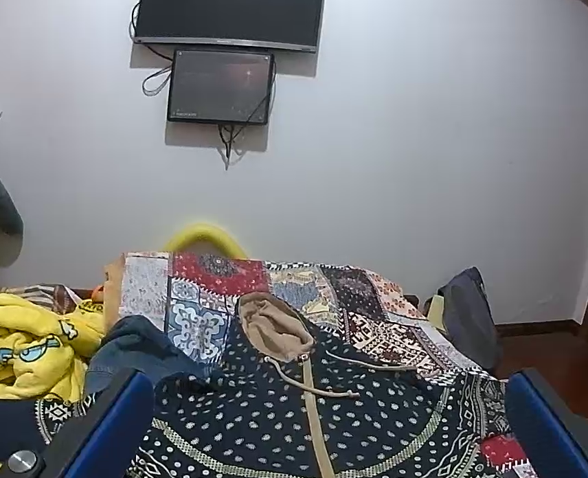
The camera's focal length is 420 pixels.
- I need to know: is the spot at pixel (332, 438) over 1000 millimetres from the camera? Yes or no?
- no
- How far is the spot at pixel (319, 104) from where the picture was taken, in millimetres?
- 1638 millimetres
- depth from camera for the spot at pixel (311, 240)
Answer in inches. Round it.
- 70 inches
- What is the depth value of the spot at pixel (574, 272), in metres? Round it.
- 2.01 metres
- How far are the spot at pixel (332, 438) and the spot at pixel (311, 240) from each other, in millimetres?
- 1313 millimetres
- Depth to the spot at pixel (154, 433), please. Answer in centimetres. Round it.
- 49 centimetres
